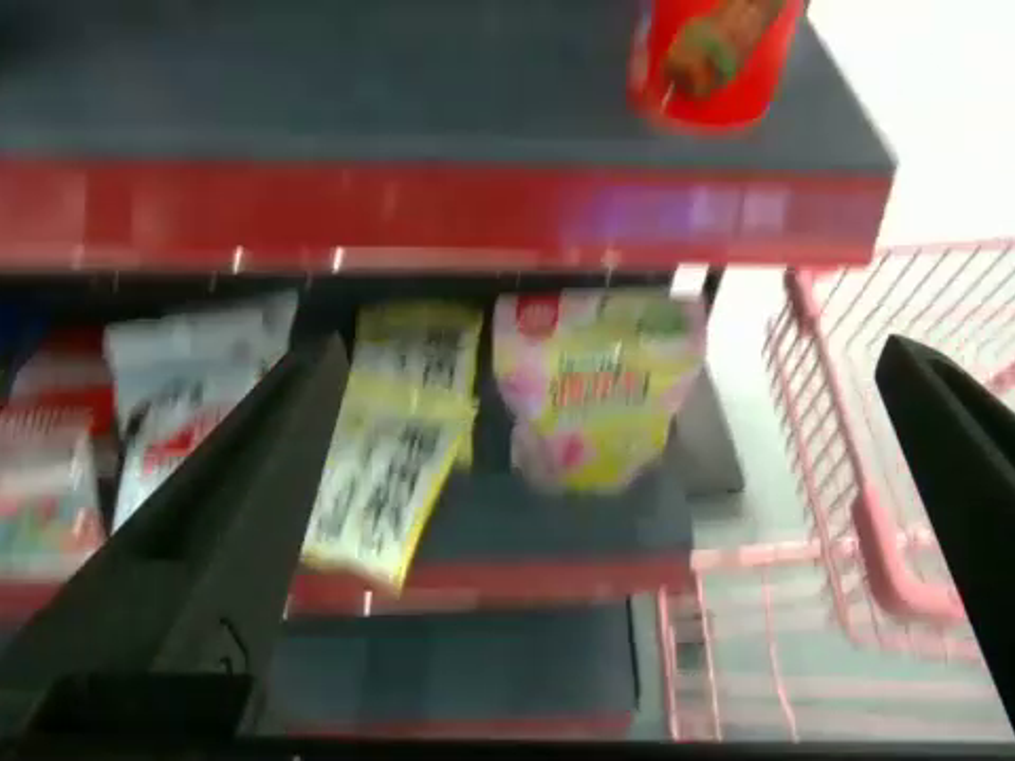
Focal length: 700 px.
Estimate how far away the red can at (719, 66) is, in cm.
28.6
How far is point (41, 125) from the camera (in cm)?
27.4
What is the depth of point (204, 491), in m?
0.09
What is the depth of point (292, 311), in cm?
73.6
